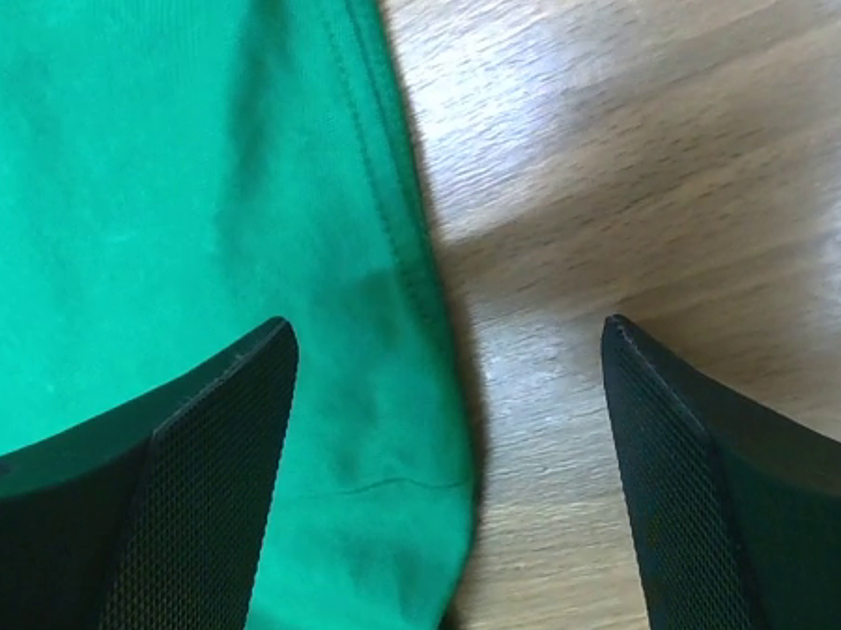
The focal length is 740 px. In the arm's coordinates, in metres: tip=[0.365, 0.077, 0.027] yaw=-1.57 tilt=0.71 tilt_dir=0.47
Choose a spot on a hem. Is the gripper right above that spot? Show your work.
Hem: at (410, 270)
Going straight down, the gripper lands at: (470, 312)
Gap right in the image ≈ -0.013 m
Gap up in the image ≈ 0.009 m
Image right, in the arm's axes = (cos(yaw), sin(yaw)) = (cos(-1.57), sin(-1.57)) = (0.001, -1.000)
Image up, in the arm's axes = (-sin(yaw), cos(yaw)) = (1.000, 0.001)
Move = gap right × image right + gap up × image up = -0.013 × (0.001, -1.000) + 0.009 × (1.000, 0.001) = (0.009, 0.013) m
Target = tip + move = (0.365, 0.077) + (0.009, 0.013) = (0.374, 0.090) m
Length of the move = √(0.009² + 0.013²) = 0.016 m
Lined up (within 0.02 m)? 0.016 < 0.02, so yes
